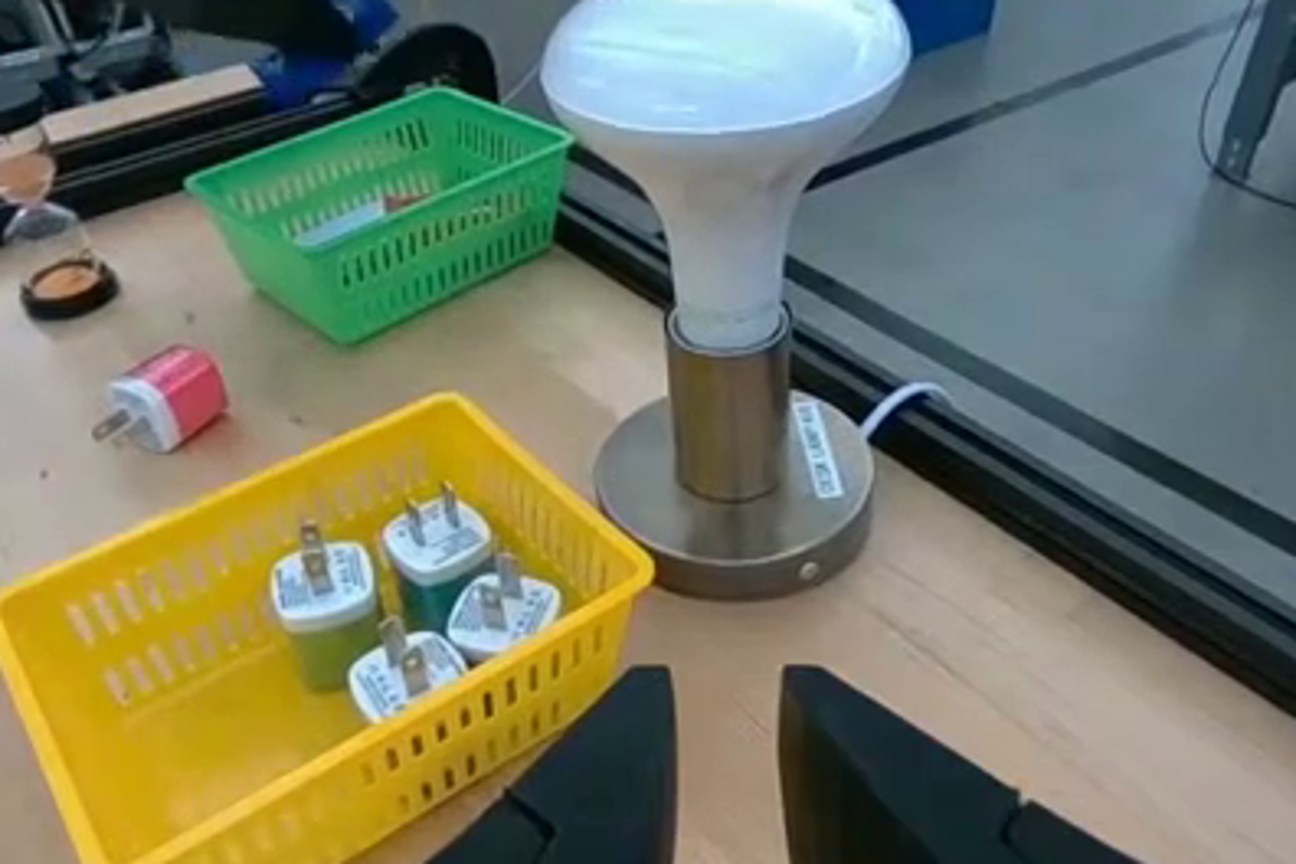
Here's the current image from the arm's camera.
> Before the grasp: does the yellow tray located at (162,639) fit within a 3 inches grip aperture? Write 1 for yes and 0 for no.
0
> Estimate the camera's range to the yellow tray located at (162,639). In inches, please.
around 12.6 inches
